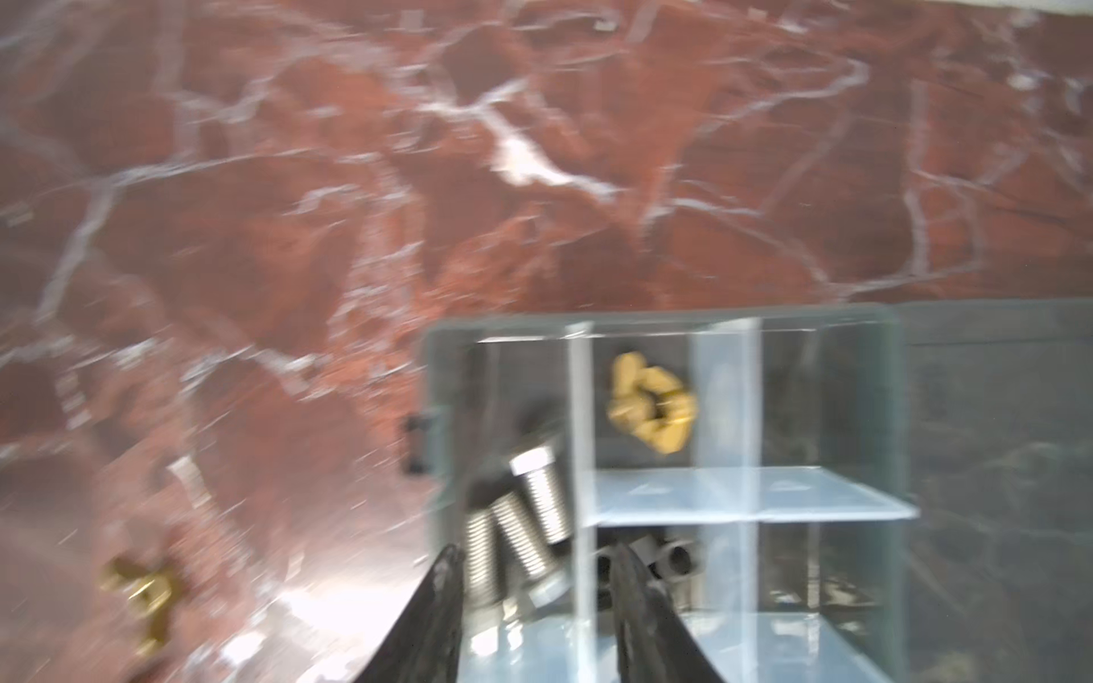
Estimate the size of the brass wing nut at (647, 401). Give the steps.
Physical span ≈ 4.6 cm
Edge pixels: (611, 379), (691, 429)
Apparent span = √((691 - 611)² + (429 - 379)²) = 94 px
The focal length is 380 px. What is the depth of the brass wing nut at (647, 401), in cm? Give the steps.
Distance from the camera = focal length · physical span / apparent span = 380 · 4.6 / 94 = 18.6 cm
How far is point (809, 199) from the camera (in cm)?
20.2
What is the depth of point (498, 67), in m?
0.205
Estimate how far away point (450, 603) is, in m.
0.078
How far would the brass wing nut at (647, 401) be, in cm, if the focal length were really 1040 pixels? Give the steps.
Distance from the camera = focal length · physical span / apparent span = 1040 · 4.6 / 94 = 50.9 cm
